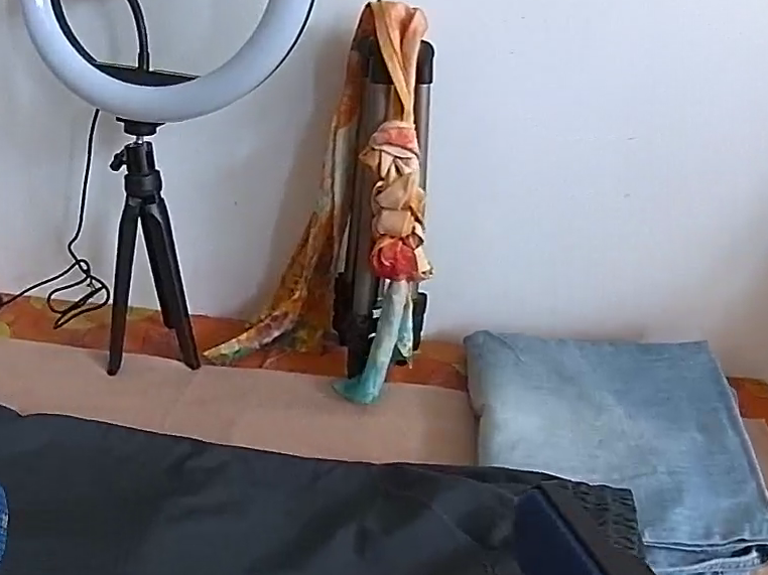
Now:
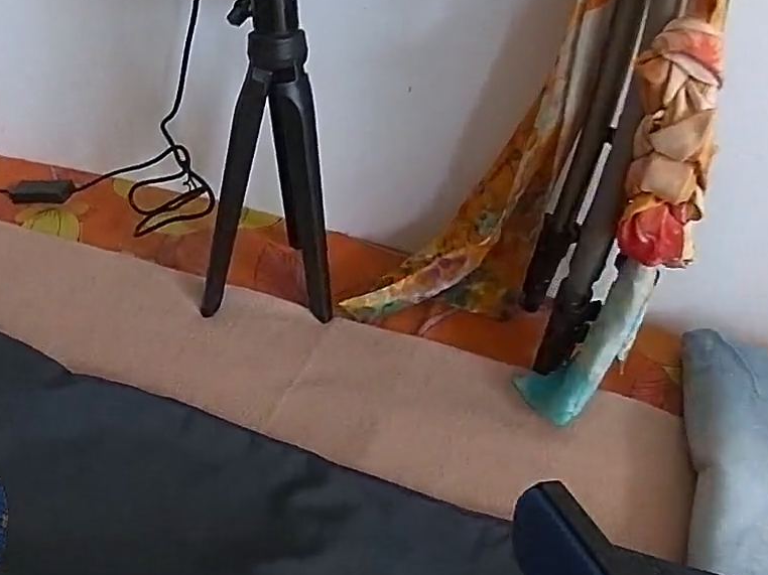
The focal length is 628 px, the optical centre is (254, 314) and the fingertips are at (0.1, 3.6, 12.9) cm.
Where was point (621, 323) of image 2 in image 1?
[391, 324]
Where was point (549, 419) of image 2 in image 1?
[358, 401]
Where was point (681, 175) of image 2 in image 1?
[402, 218]
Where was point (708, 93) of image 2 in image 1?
[409, 163]
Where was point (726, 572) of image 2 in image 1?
[501, 465]
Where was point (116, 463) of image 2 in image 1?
[64, 459]
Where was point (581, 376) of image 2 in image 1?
[372, 367]
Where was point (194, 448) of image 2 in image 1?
[115, 445]
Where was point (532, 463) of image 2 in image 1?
[349, 429]
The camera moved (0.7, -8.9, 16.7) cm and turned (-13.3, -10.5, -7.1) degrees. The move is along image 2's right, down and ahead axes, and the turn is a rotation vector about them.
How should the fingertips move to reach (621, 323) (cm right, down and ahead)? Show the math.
Same point in image 1: (391, 324)
Lens distortion: significant, but it mostly cancels in the depth
With the camera's turn undone = (391, 324) rotated by (13.3, 10.5, 7.1) degrees = (530, 198)
Parallax in y = 198 - 323 = -125 px
Pixels from centre = 198 - 314 = -116 px
Depth = (focal length * move down - pixels from centre * move ahead) / parallax = (628 * (-8.9) - (-116) * 16.7) / (-125) = (-5589.2 - (-1937.2)) / (-125) = -3652 / (-125) = 29.2 cm
Right of the camera ~ 19.5 cm
Down from the camera ~ 0.5 cm
From the fingertips = (right, down, depth) - fingertips = (19.5, 0.5, 29.2) - (0.1, 3.6, 12.9) = (19.4, -3.1, 16.3) cm
Between the fingers? no
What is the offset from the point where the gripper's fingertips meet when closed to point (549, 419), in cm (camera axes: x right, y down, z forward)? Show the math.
Same point in image 1: (358, 401)
Lens distortion: significant, but it mostly cancels in the depth
With the camera's turn undone = (358, 401) rotated by (13.3, 10.5, 7.1) degrees = (477, 275)
Parallax in y = 275 - 419 = -144 px
Pixels from centre = 275 - 314 = -39 px
Depth = (focal length * move down - pixels from centre * move ahead) / parallax = (628 * (-8.9) - (-39) * 16.7) / (-144) = (-5589.2 - (-651.3)) / (-144) = -4937.9 / (-144) = 34.3 cm
Right of the camera ~ 17.7 cm
Down from the camera ~ 6.3 cm
From the fingertips = (right, down, depth) - fingertips = (17.7, 6.3, 34.3) - (0.1, 3.6, 12.9) = (17.6, 2.7, 21.4) cm
Between the fingers? no
